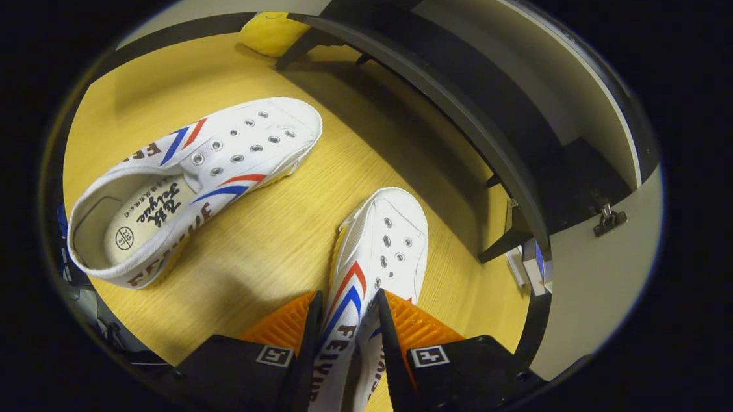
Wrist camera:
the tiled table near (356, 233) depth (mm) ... Not in view
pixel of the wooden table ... (272, 244)
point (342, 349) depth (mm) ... 86
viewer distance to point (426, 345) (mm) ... 71
